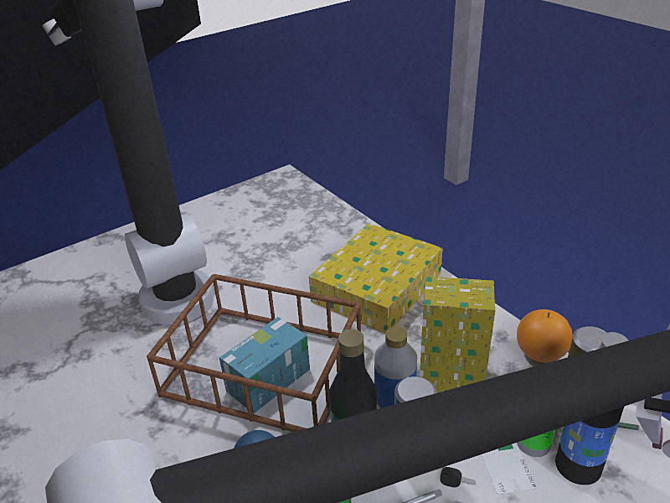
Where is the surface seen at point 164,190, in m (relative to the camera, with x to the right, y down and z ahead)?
(-0.270, -0.096, 1.016)

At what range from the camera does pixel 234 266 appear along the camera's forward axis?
1.262 meters

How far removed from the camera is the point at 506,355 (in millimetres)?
1039

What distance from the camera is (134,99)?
0.921 meters

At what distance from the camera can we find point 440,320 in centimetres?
88.9

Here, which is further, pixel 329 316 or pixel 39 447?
pixel 329 316

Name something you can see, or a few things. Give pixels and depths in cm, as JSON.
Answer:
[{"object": "box", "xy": [377, 275], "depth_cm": 112.2}, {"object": "bottle", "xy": [393, 365], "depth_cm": 88.4}]

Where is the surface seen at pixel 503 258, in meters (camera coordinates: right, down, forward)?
(0.710, 0.030, 2.698)

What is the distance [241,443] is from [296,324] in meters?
0.292

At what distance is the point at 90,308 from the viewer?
1.176 metres

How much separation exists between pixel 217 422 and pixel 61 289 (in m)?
0.477

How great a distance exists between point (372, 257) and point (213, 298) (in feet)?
0.984

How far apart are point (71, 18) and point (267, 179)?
0.549 meters

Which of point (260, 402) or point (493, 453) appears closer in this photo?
point (493, 453)

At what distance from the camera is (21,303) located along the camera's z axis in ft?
3.923

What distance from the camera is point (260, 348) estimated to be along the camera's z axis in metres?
0.965

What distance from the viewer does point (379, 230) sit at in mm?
1236

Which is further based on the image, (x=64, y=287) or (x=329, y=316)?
(x=64, y=287)
